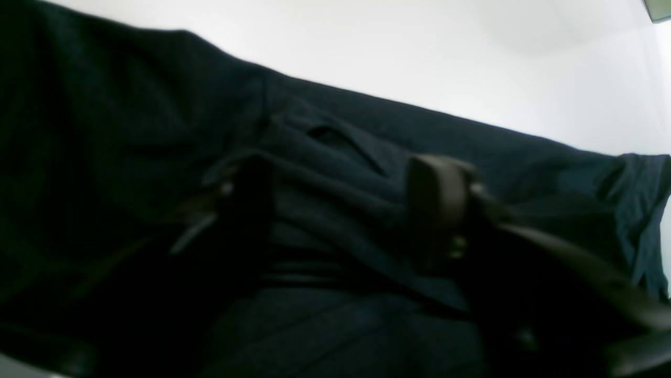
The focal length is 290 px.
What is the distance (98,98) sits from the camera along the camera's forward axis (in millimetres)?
89

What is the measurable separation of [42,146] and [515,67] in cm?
27.2

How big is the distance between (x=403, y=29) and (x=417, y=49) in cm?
1.4

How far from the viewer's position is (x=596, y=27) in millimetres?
292

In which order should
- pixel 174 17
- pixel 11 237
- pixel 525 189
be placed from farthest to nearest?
pixel 525 189 > pixel 174 17 > pixel 11 237

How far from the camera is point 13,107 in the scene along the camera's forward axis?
7.9cm

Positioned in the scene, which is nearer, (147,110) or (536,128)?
(147,110)

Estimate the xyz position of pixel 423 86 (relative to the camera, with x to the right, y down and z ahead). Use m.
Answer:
(0.049, -0.063, 0.170)

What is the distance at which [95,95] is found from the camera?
0.088 metres

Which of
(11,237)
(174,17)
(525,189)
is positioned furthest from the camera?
(525,189)

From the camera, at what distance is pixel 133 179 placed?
0.301 feet

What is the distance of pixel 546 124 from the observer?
229 millimetres

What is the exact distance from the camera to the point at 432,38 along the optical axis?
0.179 metres

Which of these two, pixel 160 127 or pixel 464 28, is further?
pixel 464 28

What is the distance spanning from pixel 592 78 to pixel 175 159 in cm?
36.4

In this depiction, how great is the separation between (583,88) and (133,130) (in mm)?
350

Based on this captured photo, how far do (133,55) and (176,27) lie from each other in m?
0.024

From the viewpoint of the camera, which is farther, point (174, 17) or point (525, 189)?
point (525, 189)

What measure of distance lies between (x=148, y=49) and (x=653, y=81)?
53.2cm

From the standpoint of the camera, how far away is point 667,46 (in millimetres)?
389

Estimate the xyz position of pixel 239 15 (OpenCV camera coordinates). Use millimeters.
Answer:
(-45, -78, 126)

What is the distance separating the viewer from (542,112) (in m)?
0.229

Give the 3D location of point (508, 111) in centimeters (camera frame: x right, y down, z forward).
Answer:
(12.2, -5.9, 20.8)
